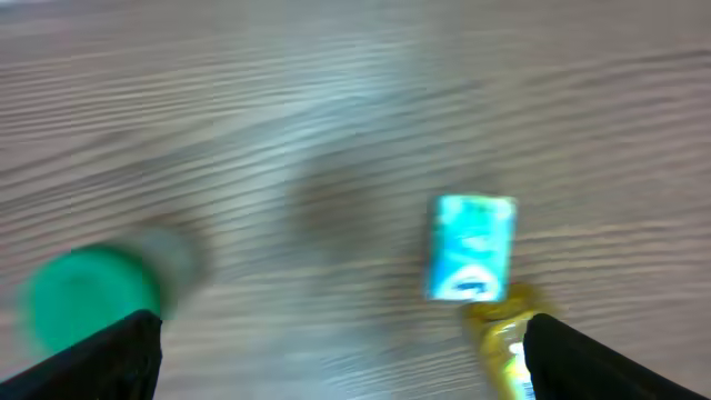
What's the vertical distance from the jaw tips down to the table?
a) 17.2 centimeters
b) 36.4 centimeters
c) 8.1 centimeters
a)
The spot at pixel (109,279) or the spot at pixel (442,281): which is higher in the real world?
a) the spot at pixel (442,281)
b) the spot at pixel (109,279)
b)
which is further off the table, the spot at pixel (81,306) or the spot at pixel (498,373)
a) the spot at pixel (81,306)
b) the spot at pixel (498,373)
a)
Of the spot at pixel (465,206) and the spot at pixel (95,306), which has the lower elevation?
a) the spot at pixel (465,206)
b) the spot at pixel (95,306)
a)
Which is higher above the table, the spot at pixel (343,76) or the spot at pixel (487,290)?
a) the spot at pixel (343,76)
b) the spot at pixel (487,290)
b)
